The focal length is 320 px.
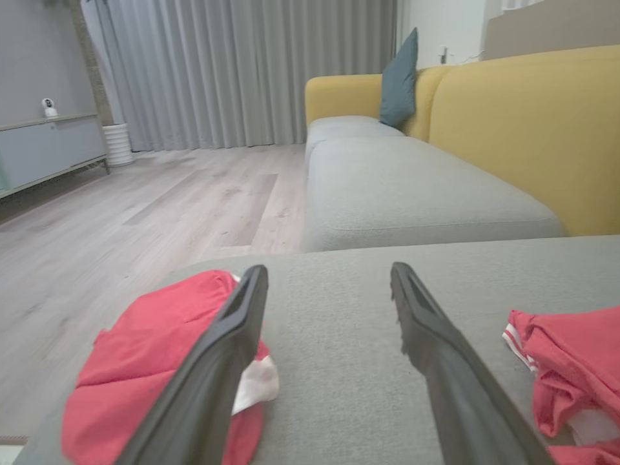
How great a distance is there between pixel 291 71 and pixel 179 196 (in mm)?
2164

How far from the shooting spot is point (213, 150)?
3.628 meters

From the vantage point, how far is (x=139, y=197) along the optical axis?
2.125 metres

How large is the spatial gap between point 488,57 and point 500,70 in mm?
703

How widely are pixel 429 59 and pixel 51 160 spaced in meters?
2.756

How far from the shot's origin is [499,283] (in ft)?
1.172

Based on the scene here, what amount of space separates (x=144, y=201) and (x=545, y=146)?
2051 mm

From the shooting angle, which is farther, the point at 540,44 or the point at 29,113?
the point at 29,113

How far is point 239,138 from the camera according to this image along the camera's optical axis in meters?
3.764

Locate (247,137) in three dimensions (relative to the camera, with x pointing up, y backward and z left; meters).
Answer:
(1.105, -3.758, 0.718)

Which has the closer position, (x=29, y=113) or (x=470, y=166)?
(x=470, y=166)

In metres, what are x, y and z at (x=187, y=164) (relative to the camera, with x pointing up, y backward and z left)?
(0.624, -2.984, 1.121)

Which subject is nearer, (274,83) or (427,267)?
(427,267)

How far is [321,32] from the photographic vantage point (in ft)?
10.924

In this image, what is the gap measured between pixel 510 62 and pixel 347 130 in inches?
39.51

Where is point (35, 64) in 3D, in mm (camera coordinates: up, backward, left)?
(1288, -2472, 2103)

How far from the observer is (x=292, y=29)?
332.6cm

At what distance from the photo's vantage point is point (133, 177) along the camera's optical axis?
2.651 metres

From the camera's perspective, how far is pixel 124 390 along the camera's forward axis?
202 mm

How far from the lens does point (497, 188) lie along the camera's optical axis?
2.517 ft

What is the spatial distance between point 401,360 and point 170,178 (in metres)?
2.616

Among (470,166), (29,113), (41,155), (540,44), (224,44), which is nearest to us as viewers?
(470,166)

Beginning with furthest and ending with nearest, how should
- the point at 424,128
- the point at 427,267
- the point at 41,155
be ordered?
the point at 41,155, the point at 424,128, the point at 427,267
